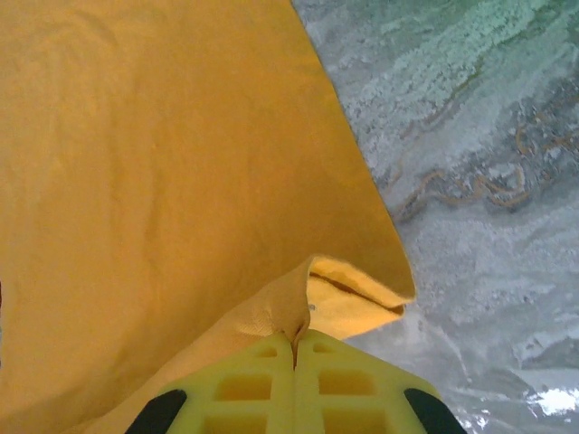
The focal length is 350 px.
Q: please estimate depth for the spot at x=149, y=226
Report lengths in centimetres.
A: 24.4
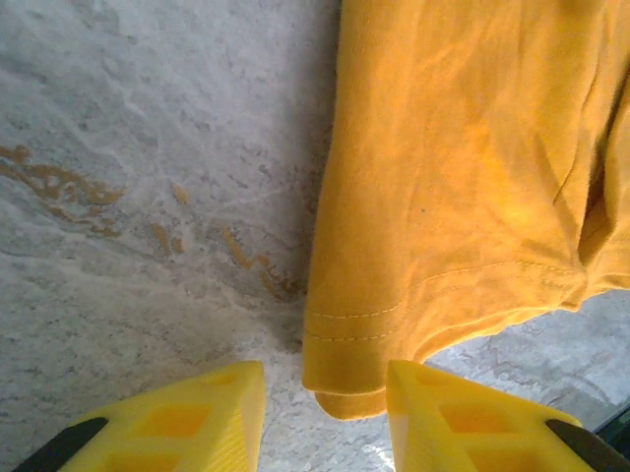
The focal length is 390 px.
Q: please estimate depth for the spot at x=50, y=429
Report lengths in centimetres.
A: 7.6
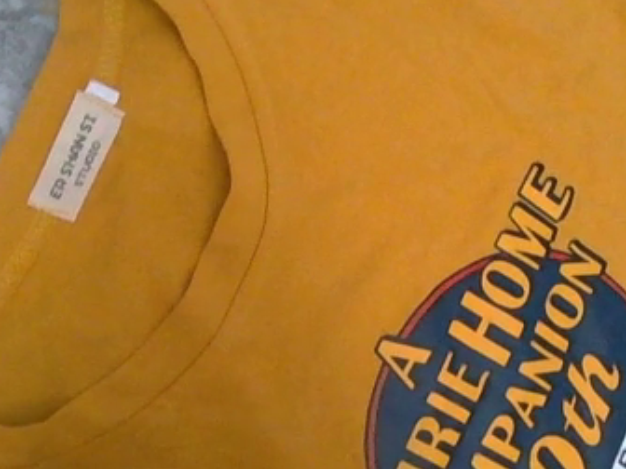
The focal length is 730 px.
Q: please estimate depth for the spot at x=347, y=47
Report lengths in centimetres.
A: 28.5
